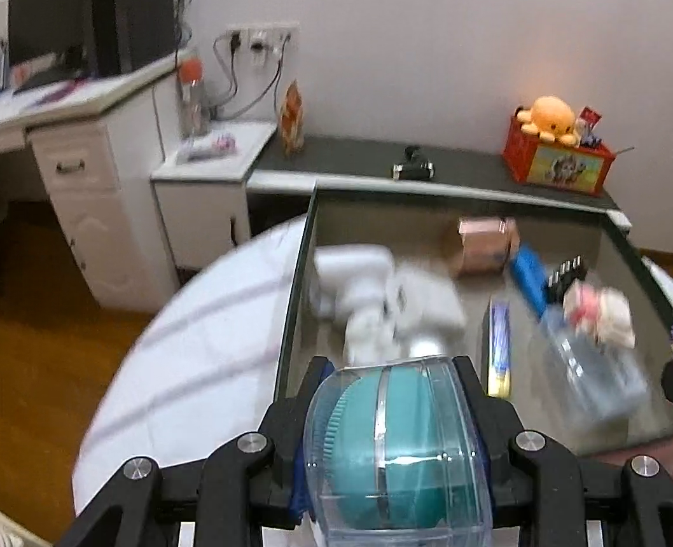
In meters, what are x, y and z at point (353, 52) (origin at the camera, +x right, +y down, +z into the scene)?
(0.038, -0.696, 1.099)

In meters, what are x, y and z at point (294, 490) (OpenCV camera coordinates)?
(-0.009, 0.043, 0.070)

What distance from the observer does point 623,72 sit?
37.83 inches

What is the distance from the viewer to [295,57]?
112.5 centimetres

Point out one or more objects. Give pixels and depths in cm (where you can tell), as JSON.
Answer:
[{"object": "low dark-topped cabinet", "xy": [459, 162], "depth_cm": 117.4}, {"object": "white desk", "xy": [46, 134]}, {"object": "striped round table", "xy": [185, 357], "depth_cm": 25.4}, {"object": "blue bar", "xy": [500, 350], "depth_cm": 23.4}, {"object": "red box", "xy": [557, 143], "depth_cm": 98.2}]

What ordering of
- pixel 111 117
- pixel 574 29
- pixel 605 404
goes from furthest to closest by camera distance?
1. pixel 574 29
2. pixel 111 117
3. pixel 605 404

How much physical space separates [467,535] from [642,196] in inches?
69.51

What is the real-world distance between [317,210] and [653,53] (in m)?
1.44

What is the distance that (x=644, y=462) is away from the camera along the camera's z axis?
0.183ft

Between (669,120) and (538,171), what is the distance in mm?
712

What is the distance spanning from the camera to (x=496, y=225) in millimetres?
297

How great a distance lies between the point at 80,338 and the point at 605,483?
1433 mm

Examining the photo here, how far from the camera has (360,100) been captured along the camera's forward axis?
120.0cm

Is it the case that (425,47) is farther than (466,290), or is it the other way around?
(425,47)

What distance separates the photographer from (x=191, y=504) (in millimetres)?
66

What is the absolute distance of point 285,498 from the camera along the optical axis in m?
0.07

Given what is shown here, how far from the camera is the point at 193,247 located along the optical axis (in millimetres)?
1200

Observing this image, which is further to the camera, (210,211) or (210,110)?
(210,110)
